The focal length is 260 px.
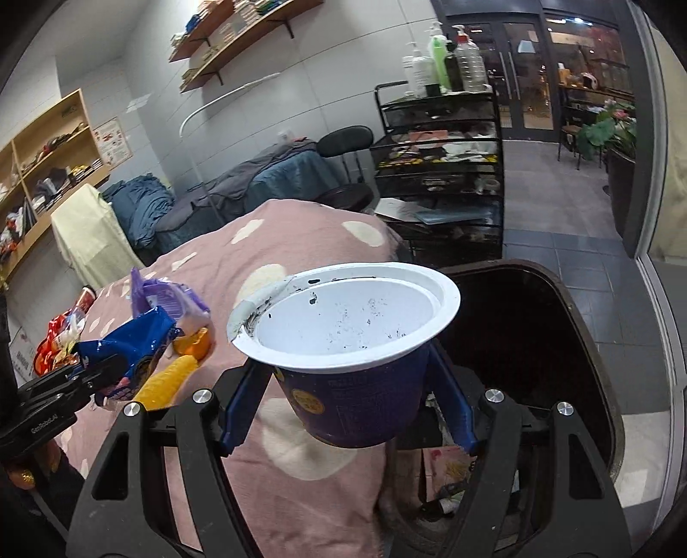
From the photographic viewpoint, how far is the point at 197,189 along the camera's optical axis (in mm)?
1895

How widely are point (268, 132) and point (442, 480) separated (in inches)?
71.97

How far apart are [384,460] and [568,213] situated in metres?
2.16

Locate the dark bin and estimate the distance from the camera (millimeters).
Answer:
(536, 343), 276 millimeters

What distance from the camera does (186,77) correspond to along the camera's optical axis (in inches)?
44.56

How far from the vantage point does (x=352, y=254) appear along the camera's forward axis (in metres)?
0.33

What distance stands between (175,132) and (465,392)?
2826mm

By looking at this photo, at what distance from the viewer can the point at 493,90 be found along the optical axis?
472 mm

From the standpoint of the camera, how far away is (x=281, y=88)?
47.29 inches

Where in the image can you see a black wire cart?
(442, 180)

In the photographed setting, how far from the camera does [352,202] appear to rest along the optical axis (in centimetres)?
108.4

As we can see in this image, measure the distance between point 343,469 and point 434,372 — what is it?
0.10 meters

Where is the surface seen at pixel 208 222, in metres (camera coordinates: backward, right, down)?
(-1.083, -0.652, -0.257)

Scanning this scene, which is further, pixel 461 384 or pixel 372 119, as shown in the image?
pixel 372 119

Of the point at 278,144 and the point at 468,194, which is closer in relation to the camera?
the point at 468,194

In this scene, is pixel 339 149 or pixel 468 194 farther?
pixel 339 149

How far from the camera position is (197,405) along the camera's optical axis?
6.7 centimetres

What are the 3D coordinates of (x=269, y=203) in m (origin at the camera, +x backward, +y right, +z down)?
(-0.485, -0.154, -0.145)

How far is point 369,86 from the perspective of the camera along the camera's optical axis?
1022 mm
